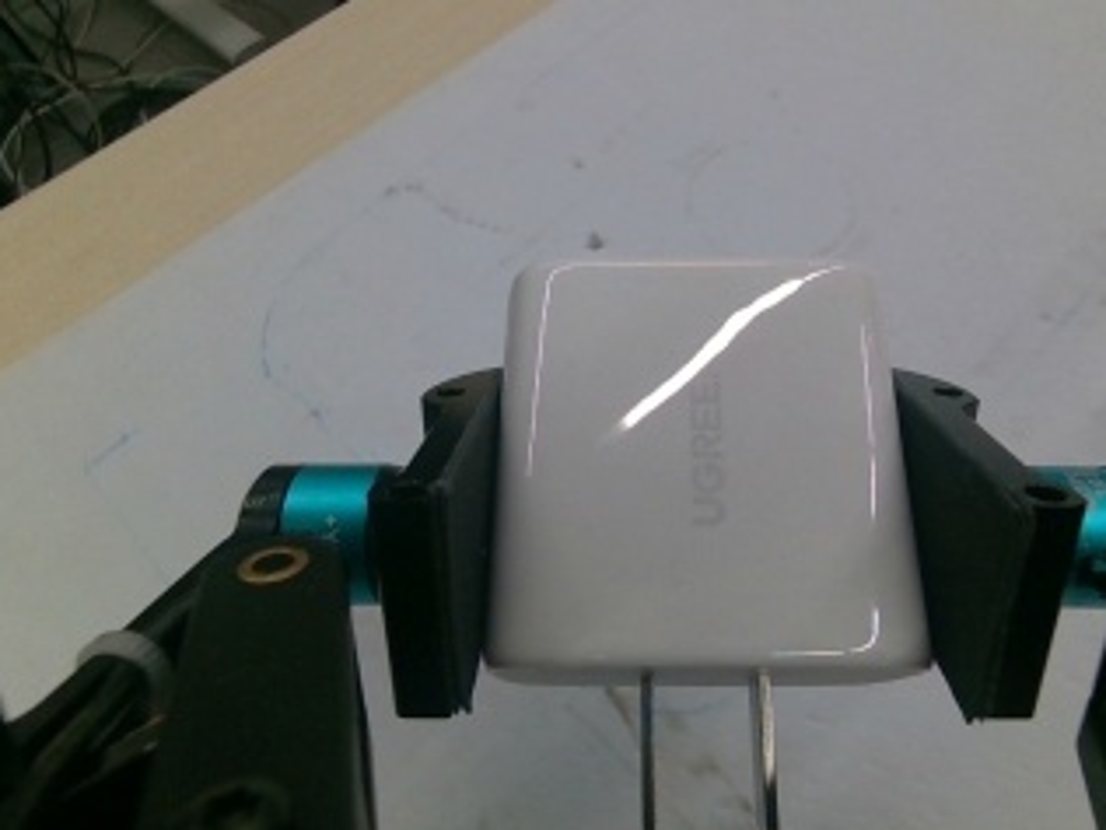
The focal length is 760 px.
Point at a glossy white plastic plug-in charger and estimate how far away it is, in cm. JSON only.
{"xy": [708, 551], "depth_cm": 8.9}
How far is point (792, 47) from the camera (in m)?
0.260
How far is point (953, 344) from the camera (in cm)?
20.3
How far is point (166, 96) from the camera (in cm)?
123.3
